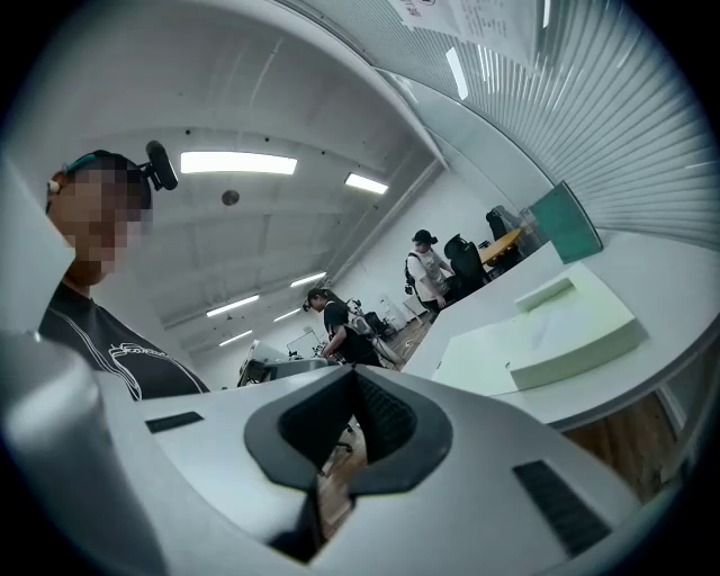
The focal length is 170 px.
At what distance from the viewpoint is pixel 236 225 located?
280.3cm

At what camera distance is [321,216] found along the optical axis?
4.176m

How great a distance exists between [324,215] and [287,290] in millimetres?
3152

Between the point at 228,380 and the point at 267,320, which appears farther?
the point at 267,320

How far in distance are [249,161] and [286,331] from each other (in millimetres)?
5743

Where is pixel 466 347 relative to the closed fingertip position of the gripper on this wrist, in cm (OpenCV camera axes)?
(38.1, 15.3, 41.1)

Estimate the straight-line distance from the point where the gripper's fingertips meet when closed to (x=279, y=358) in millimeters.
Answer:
183

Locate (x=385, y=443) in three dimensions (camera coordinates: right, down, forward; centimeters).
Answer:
(1.4, 8.4, 7.2)

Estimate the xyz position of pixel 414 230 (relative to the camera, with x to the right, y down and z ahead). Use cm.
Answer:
(156.8, -162.8, 451.3)

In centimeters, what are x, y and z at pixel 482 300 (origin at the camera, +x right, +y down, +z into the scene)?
(60.5, 6.4, 72.7)

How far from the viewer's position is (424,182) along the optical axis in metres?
3.940

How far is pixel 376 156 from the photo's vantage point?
127.16 inches

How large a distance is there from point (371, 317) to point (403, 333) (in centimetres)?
121.0

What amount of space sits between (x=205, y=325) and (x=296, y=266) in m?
3.485

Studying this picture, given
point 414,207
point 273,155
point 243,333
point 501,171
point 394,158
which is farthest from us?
point 243,333

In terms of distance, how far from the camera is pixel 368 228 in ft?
15.932

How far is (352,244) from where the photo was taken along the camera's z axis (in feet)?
17.654

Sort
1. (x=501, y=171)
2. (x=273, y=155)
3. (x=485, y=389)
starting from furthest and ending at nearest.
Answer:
(x=501, y=171), (x=273, y=155), (x=485, y=389)

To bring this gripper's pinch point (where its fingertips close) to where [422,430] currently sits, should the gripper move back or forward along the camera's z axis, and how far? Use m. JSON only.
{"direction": "back", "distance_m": 0.060}

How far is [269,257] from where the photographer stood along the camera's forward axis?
419.1 cm

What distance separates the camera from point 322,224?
4482mm

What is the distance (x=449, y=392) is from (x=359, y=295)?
20.022 feet

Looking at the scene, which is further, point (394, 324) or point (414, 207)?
point (394, 324)

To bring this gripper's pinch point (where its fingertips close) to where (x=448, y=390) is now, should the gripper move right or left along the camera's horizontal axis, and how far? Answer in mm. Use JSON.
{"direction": "right", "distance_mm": 49}

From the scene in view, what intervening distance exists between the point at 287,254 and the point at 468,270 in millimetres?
4477

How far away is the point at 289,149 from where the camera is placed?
2.203 metres
